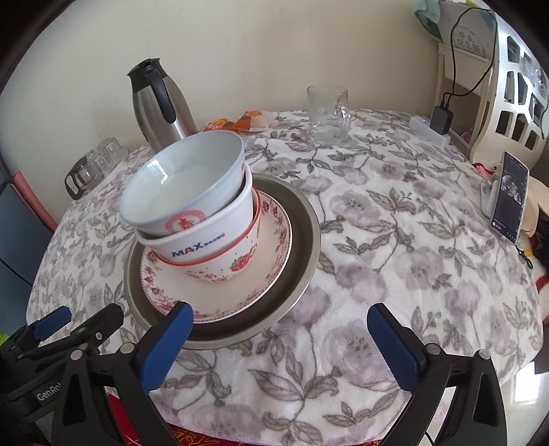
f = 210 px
The top bowl at (x=185, y=178) further away than the power strip at (x=428, y=130)? (yes/no)
=> no
what is distance of the spot at (x=206, y=105) to the camera
Measure in centimetres. Tell me briefly.
=> Maybe 52.0 cm.
What's the depth of the spot at (x=184, y=161) in this frame, in centimetres? Tell me briefly.
=> Close to 18.0 cm.
In this image, which is closer: the spot at (x=195, y=239) or the spot at (x=291, y=253)? Tell me briefly.
=> Closer: the spot at (x=195, y=239)
Tell me: the spot at (x=292, y=115) or the spot at (x=386, y=188), which is nearer the camera? Answer in a sentence.
=> The nearer one is the spot at (x=386, y=188).
what is distance of the spot at (x=396, y=113) to the camera
Measure in centimetres. Tell me briefly.
=> Around 46.4 cm.
In three-dimensional space, how far apart are the top bowl at (x=185, y=178) and the power strip at (x=428, y=130), in centimetres? Tell me briefly.
=> Just about 53.6 cm.
